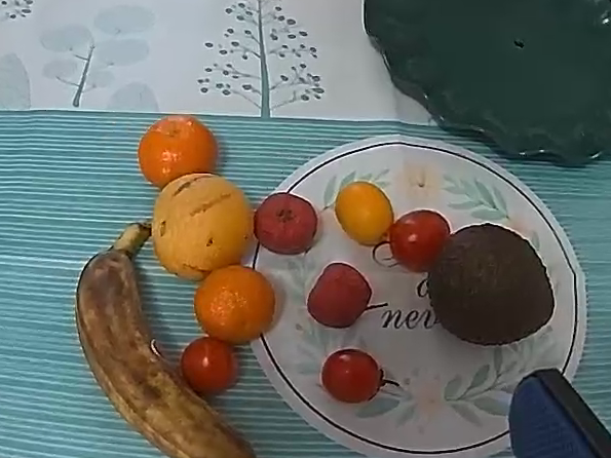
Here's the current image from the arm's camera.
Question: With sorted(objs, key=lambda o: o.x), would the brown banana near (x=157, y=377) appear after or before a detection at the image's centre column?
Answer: Before

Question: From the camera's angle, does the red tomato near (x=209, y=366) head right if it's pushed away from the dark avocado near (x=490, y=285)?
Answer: No

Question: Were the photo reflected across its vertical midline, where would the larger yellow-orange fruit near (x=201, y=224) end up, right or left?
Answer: Right

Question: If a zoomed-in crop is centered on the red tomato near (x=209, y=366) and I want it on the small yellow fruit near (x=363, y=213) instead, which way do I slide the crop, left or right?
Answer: Right

